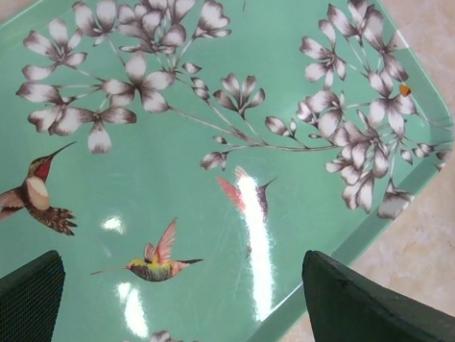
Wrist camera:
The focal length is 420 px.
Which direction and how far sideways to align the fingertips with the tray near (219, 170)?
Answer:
Right by 2.9cm.
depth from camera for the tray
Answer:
Roughly 33.2cm.
